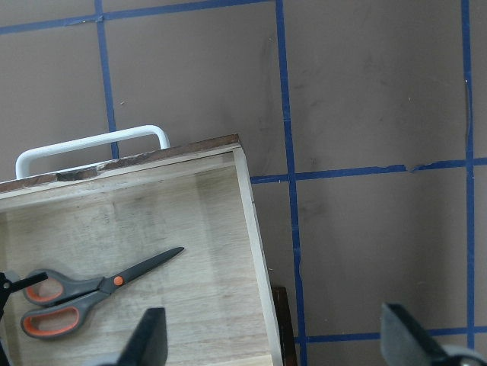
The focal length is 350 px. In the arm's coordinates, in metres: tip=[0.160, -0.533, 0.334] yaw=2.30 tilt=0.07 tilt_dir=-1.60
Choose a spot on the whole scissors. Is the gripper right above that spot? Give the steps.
Whole scissors: at (74, 297)
Where the gripper would land: (268, 212)
Error right in the image: about -0.214 m
Error up in the image: about -0.074 m
Image right, in the arm's axes = (cos(yaw), sin(yaw)) = (cos(2.30), sin(2.30)) = (-0.666, 0.746)
Image up, in the arm's axes = (-sin(yaw), cos(yaw)) = (-0.746, -0.666)
Move = error right * image right + error up * image up = -0.214 * (-0.666, 0.746) + (-0.074) * (-0.746, -0.666) = (0.198, -0.110) m
New position = tip + move = (0.160, -0.533) + (0.198, -0.110) = (0.358, -0.643) m
Length of the move = sqrt(0.198^2 + (-0.110)^2) = 0.227 m
Lined up (within 0.02 m)? 0.227 >= 0.02, so no
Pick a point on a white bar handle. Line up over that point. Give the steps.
White bar handle: at (23, 164)
Where the gripper would land: (268, 212)
Error right in the image: about -0.257 m
Error up in the image: about 0.073 m
Image right, in the arm's axes = (cos(yaw), sin(yaw)) = (cos(2.30), sin(2.30)) = (-0.666, 0.746)
Image up, in the arm's axes = (-sin(yaw), cos(yaw)) = (-0.746, -0.666)
Move = error right * image right + error up * image up = -0.257 * (-0.666, 0.746) + 0.073 * (-0.746, -0.666) = (0.117, -0.240) m
New position = tip + move = (0.160, -0.533) + (0.117, -0.240) = (0.277, -0.773) m
Length of the move = sqrt(0.117^2 + (-0.240)^2) = 0.267 m
Lined up already (within 0.02 m)? 0.267 >= 0.02, so no
